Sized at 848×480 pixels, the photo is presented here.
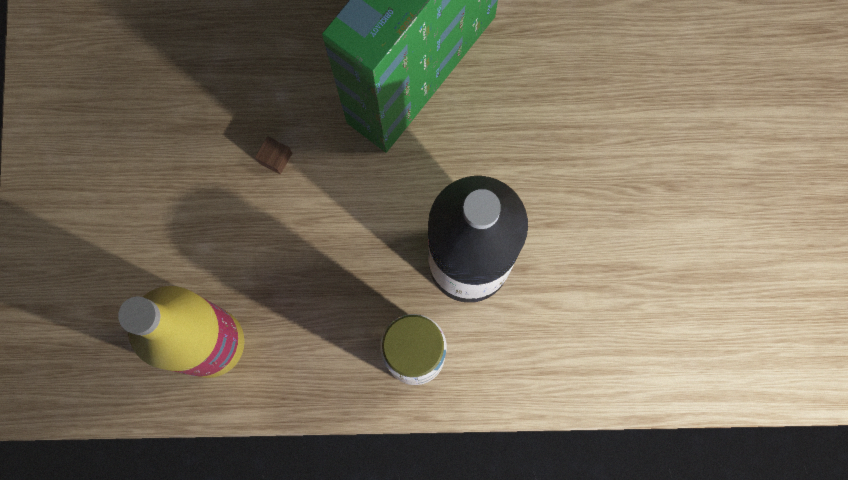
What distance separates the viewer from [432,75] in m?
1.179

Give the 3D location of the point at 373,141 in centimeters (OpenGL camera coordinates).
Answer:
(-5.5, 10.7, -123.2)

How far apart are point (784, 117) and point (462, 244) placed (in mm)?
485

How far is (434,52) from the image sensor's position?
1.114 m

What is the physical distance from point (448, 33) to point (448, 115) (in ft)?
0.498

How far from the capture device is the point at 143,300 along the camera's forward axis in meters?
0.915

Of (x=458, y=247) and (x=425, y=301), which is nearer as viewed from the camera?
(x=458, y=247)

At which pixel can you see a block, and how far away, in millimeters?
[274,155], 1215 millimeters

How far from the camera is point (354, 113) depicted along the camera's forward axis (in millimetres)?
1168

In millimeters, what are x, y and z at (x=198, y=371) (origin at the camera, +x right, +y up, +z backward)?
(-219, -128, -1099)

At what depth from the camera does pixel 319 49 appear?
126.2cm

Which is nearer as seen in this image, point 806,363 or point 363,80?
point 363,80

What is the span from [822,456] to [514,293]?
2.780 feet

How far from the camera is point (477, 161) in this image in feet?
4.069

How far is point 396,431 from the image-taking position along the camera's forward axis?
3.915ft

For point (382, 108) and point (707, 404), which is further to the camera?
point (707, 404)

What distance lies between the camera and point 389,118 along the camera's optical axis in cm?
113.6

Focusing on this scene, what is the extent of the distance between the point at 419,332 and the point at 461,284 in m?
0.061
